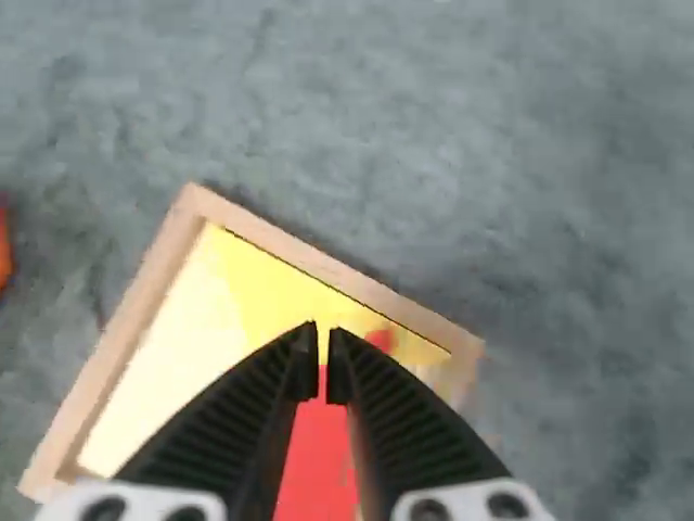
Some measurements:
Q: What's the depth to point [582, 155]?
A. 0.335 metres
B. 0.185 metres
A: B. 0.185 metres
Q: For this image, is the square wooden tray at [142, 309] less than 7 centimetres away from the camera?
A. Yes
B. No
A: B. No
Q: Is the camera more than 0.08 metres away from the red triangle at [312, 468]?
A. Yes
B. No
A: A. Yes
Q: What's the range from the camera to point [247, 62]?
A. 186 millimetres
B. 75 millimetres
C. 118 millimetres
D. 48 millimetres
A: A. 186 millimetres
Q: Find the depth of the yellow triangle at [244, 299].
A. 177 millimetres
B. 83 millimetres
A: A. 177 millimetres
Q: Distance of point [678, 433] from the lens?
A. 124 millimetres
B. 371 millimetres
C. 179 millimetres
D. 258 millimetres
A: C. 179 millimetres
